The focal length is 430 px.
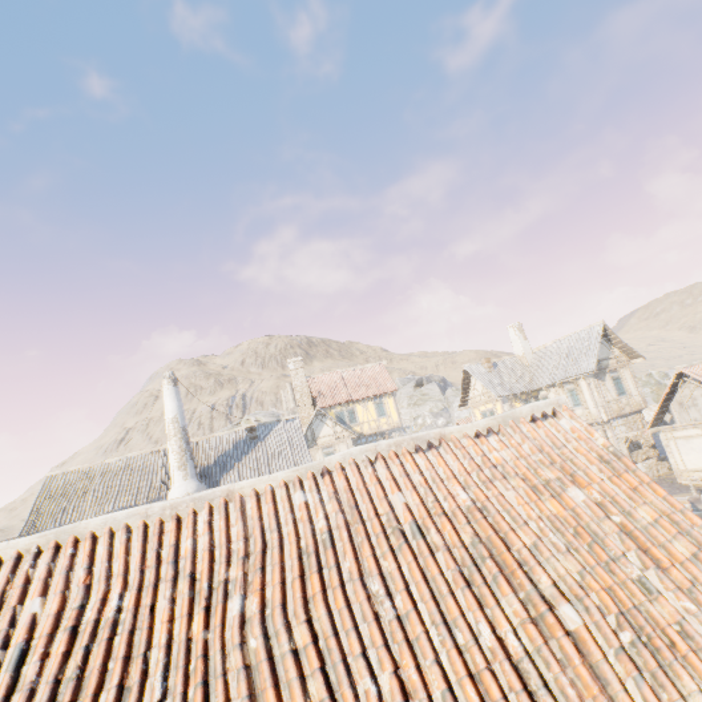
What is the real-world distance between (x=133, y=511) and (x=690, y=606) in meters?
5.88

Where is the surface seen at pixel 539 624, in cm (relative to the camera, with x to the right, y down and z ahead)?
(172, 252, 386)

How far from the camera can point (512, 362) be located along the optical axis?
107ft

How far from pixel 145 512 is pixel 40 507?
69.1ft

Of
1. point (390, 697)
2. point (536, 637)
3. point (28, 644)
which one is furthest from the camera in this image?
point (28, 644)

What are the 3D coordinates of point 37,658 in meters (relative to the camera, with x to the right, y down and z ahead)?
(-2.79, 2.77, 3.85)

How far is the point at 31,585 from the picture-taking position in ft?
14.8

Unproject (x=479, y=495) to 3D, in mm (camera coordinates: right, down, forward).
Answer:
(1551, 1760, 5102)

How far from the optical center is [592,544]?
4.45m

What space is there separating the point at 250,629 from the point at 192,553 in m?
1.12

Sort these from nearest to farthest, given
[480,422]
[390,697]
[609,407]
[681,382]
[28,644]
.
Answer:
[390,697] → [28,644] → [480,422] → [681,382] → [609,407]

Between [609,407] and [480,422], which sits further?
[609,407]

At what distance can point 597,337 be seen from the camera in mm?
27009

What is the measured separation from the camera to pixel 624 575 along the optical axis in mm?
4141

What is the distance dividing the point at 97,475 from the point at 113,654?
2231 cm

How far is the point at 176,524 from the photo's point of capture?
5.03m

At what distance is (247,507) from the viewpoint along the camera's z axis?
5215 millimetres

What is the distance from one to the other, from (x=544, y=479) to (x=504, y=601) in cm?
172

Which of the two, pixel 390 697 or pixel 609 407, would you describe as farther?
pixel 609 407

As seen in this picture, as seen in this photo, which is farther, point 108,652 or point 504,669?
point 108,652

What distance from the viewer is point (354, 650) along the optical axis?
3751 mm

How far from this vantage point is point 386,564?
4457 millimetres

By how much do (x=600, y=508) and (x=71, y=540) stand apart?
19.8 ft
